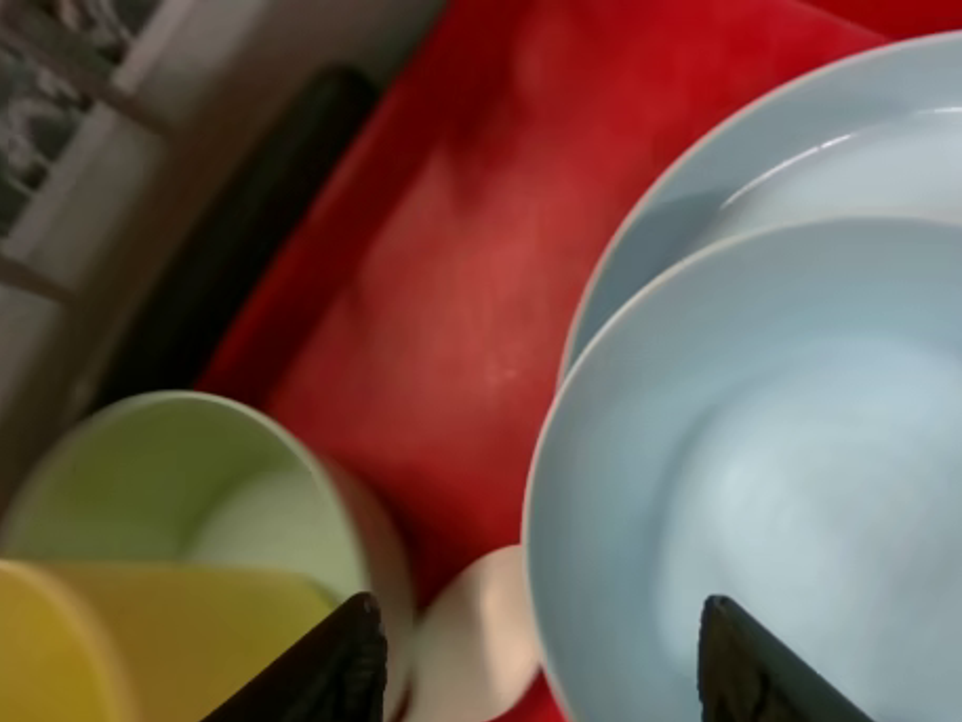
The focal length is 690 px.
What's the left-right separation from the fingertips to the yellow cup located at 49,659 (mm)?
109 mm to the left
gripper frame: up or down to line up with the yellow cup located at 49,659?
down
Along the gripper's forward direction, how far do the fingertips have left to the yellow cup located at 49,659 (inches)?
1.5 in
